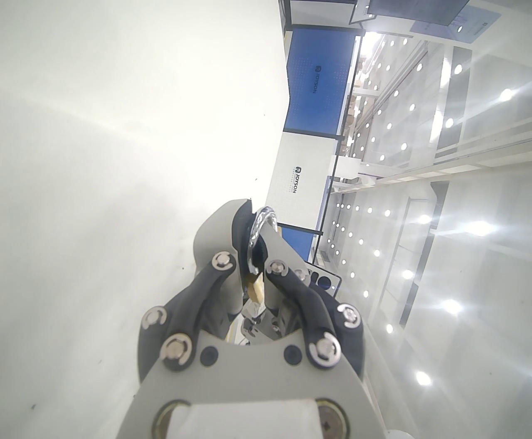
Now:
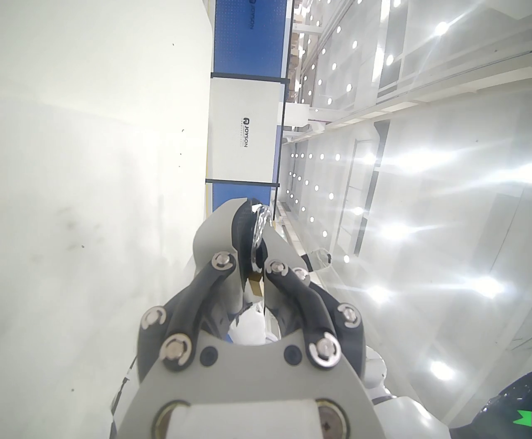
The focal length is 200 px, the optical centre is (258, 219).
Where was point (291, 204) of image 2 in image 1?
[331, 255]
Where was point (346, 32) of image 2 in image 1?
[404, 95]
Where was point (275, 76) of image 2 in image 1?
[331, 133]
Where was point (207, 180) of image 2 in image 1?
hidden
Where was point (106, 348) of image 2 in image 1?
hidden
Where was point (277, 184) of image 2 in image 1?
[320, 232]
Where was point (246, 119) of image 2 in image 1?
[298, 168]
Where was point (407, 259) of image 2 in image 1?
[464, 341]
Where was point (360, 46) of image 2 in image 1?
[418, 109]
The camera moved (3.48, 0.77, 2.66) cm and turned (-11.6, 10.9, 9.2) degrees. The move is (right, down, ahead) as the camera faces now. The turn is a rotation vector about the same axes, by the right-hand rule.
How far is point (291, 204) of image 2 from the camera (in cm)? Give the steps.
Same point in image 1: (331, 255)
Lens distortion: small
With the camera's turn undone = (331, 255) rotated by (11.6, -10.9, -9.2) degrees = (291, 205)
Shift in y = 205 - 204 = 1 px, too small to triangulate
Depth by eye ≈ 760.9 cm
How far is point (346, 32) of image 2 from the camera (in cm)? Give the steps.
Same point in image 1: (404, 95)
Lens distortion: too large to triangulate
Depth by eye ≈ 454.0 cm
